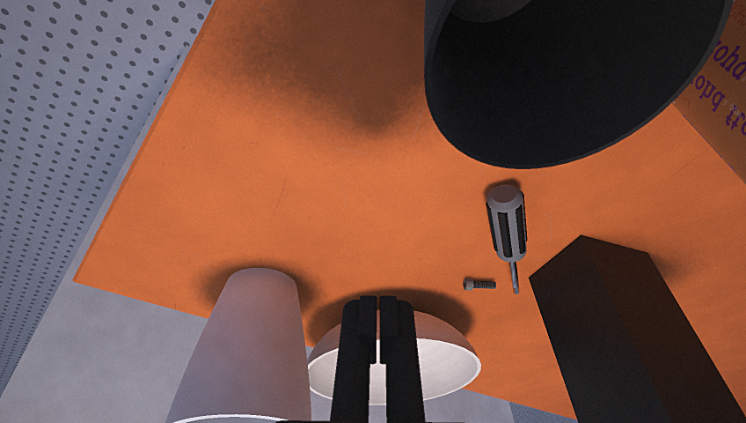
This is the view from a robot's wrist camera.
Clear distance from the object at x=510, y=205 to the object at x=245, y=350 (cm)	14.1
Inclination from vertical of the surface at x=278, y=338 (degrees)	10
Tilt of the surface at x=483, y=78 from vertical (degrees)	8
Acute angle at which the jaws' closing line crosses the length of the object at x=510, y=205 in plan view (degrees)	72
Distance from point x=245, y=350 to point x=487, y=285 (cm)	18.1
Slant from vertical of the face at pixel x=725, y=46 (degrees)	0
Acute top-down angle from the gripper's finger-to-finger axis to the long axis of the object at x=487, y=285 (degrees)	8
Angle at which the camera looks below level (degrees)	42
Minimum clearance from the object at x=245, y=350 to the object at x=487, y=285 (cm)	12.4
